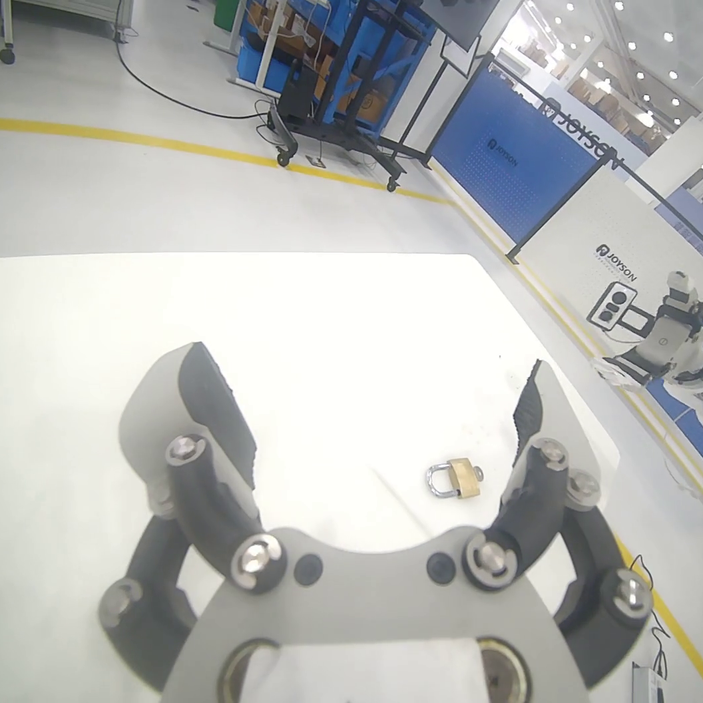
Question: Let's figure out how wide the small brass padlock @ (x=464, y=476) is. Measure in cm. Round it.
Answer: about 4 cm

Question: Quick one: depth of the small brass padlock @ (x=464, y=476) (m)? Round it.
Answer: about 0.39 m

